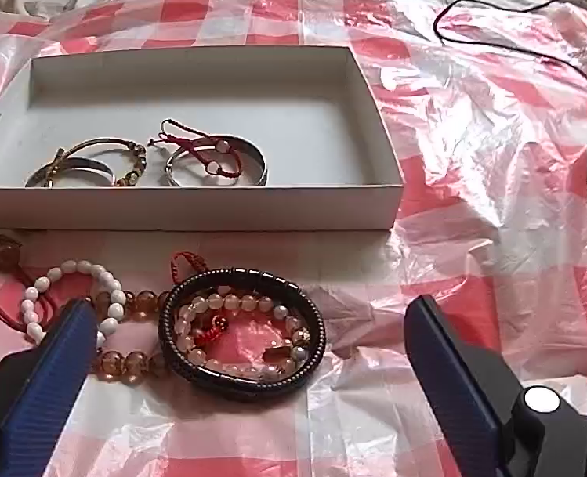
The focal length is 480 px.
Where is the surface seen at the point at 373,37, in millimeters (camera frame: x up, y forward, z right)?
(216, 490, 91)

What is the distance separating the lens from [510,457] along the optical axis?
7.1cm

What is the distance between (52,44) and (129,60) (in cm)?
12.5

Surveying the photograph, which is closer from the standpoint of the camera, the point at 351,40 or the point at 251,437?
the point at 251,437

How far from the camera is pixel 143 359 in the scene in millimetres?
214

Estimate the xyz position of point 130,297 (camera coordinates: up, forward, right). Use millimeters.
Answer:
(-32, 239, -84)

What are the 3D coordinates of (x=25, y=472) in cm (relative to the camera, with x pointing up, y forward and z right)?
(-4.4, 6.9, -4.6)

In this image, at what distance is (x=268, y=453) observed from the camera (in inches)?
7.11

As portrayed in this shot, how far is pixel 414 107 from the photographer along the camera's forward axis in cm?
37.8

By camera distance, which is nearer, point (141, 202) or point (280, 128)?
point (141, 202)

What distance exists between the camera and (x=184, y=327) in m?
0.218

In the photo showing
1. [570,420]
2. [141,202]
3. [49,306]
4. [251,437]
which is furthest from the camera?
[141,202]

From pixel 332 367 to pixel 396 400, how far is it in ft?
0.116

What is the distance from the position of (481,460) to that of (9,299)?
24.5cm

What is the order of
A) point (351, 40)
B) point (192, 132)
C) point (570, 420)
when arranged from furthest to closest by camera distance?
point (351, 40), point (192, 132), point (570, 420)

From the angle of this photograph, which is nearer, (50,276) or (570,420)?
(570,420)

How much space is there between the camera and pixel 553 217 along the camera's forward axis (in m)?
0.277

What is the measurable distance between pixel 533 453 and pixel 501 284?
0.200 m

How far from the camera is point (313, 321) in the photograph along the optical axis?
0.780 feet

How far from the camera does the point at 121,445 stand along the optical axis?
172mm

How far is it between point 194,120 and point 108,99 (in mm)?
85

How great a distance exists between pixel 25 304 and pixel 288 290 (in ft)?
0.461

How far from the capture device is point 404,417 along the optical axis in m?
0.196
